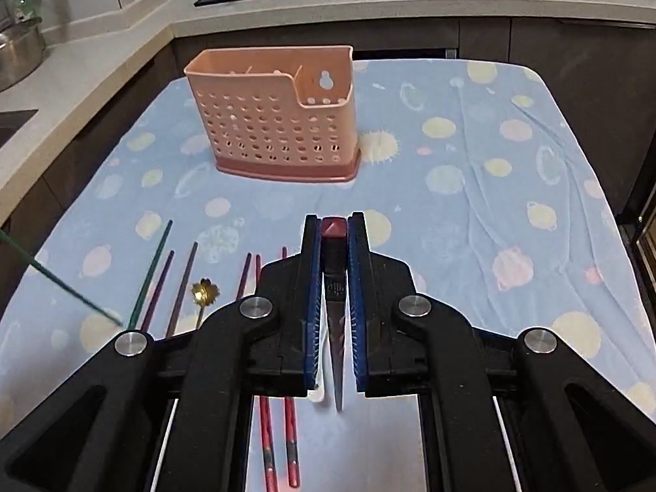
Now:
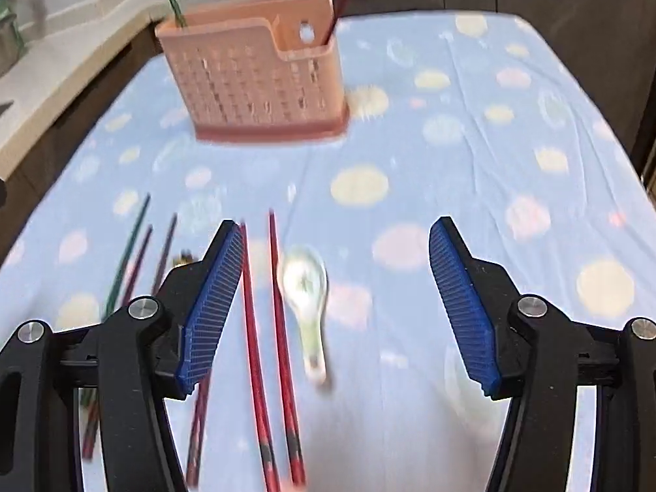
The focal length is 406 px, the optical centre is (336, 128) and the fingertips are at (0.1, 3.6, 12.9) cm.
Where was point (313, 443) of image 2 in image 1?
[308, 451]
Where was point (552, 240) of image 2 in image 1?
[532, 291]
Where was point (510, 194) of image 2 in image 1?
[499, 245]
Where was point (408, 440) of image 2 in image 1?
[389, 455]
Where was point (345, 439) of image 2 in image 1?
[336, 450]
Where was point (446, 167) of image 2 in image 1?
[444, 216]
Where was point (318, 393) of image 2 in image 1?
[315, 409]
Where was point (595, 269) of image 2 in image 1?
[567, 319]
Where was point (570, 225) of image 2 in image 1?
[550, 279]
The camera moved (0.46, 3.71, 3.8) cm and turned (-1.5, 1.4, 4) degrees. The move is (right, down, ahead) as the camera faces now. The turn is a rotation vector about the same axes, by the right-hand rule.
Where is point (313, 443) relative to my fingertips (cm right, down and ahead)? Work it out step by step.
Match in image 1: (308, 451)
Lens distortion: too large to triangulate
Depth by eye ≈ 19.6 cm
Right of the camera ≈ -1.4 cm
Down from the camera ≈ 19.6 cm
From the fingertips = (right, down, depth) - fingertips = (-1.4, 19.6, 19.6) - (0.1, 3.6, 12.9) = (-1.5, 16.0, 6.7) cm
Between the fingers? no
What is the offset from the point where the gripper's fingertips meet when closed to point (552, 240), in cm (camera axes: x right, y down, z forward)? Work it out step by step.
Match in image 1: (532, 291)
Lens distortion: too large to triangulate
Depth by eye ≈ 28.8 cm
Right of the camera ≈ 17.6 cm
Down from the camera ≈ 9.1 cm
From the fingertips = (right, down, depth) - fingertips = (17.6, 9.1, 28.8) - (0.1, 3.6, 12.9) = (17.5, 5.5, 15.9) cm
Between the fingers? no
